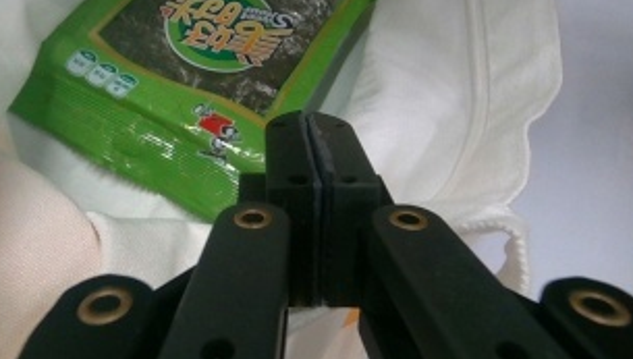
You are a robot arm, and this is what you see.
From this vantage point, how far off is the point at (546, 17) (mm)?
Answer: 160
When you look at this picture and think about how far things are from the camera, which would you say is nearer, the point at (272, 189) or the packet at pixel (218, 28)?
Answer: point at (272, 189)
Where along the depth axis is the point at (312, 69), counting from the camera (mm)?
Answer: 193
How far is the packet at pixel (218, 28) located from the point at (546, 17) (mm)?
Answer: 128
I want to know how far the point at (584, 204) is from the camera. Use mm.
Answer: 229
